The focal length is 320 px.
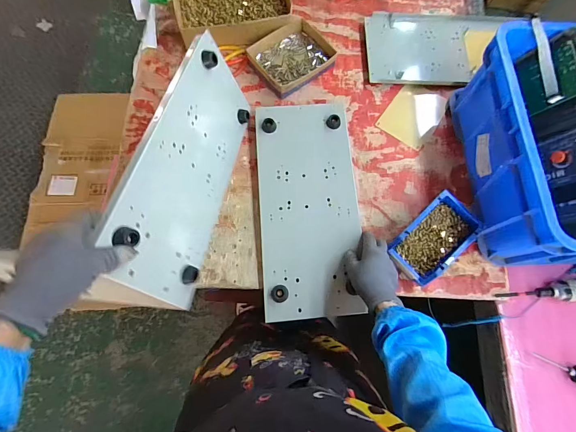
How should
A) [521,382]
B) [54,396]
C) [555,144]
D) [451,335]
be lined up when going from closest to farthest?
[555,144] → [521,382] → [451,335] → [54,396]

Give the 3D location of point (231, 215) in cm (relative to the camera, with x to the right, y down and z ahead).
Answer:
(-11.5, -0.3, 68.2)

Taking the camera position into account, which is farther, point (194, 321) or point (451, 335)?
point (194, 321)

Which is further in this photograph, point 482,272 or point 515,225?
point 482,272

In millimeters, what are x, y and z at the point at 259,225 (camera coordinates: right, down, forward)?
(-54, 19, 652)

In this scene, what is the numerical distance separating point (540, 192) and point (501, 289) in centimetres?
24.1

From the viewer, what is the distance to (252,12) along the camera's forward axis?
0.804 m

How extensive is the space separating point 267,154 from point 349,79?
0.286 metres

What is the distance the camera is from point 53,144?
4.916 feet

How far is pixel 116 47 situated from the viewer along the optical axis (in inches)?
73.61

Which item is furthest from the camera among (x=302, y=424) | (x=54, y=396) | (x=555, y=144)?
(x=54, y=396)

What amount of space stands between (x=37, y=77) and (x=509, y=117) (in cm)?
223.6

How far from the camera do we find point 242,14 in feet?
2.648

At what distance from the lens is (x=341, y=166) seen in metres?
0.673

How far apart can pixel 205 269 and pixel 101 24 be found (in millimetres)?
1903

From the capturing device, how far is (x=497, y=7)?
2.648 feet

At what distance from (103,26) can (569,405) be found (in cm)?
245.1

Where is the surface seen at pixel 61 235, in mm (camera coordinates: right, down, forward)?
(-236, 19, 357)

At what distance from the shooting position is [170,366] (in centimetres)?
135.2

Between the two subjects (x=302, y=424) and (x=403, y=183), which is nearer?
(x=302, y=424)

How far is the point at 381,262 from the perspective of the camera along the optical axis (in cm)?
55.8

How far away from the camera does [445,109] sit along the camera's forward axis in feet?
2.394

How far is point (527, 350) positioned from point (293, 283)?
1.523 ft
